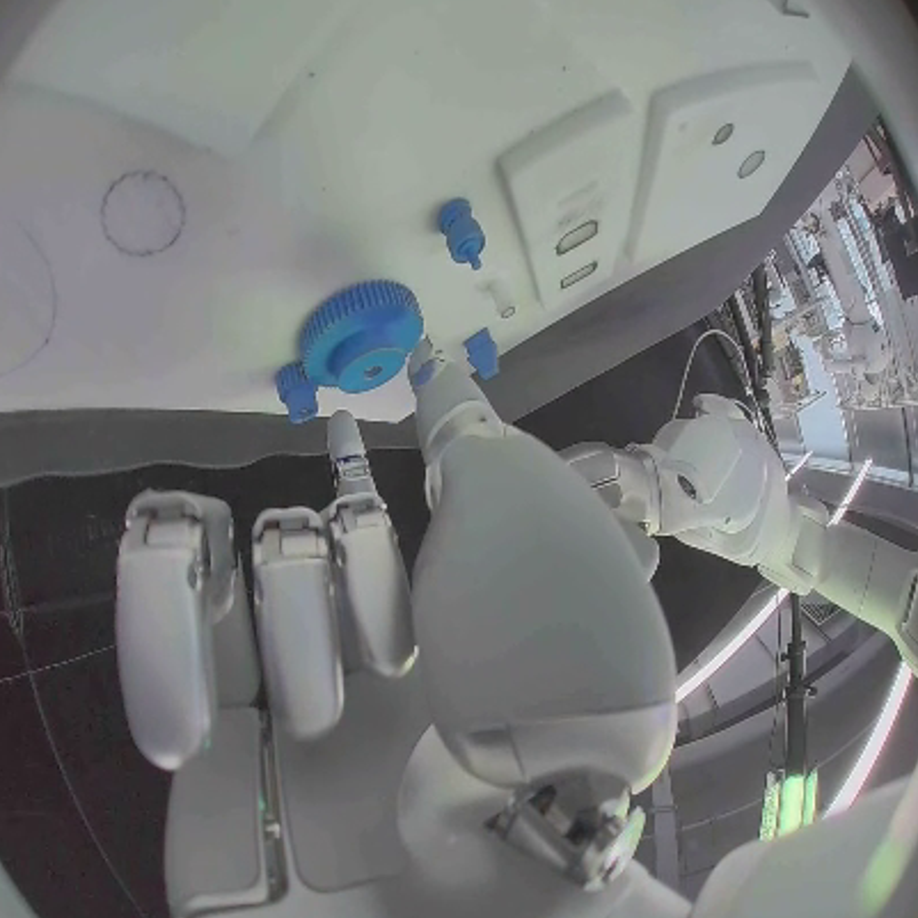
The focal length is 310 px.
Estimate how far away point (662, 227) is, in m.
0.131
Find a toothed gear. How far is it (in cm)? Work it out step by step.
Position in the image: (360, 337)
Edge pixels: (305, 366), (417, 310)
Size in the image = sqrt((417 - 305)**2 + (366 - 310)**2) = 125 px
Actual size ~ 5.5 cm
Distance from the camera = focal length * actual size / size in the image = 310 * 5.5 / 125 = 13.6 cm
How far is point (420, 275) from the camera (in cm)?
12.7
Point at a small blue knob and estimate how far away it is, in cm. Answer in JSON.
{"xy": [459, 225], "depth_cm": 9.6}
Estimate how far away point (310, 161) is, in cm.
6.1
